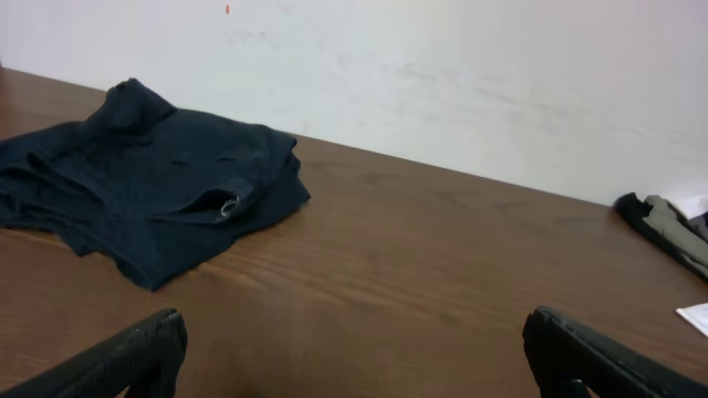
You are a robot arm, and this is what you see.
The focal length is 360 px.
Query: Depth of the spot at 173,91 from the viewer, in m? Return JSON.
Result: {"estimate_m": 0.587}
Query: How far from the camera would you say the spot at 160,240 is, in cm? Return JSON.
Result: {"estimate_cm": 29.8}
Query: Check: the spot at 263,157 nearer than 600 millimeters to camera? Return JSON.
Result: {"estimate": true}
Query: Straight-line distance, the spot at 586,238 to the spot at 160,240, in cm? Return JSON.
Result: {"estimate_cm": 56.1}
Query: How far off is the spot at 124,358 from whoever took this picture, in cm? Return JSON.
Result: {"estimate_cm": 7.0}
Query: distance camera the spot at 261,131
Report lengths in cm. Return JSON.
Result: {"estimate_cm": 45.8}
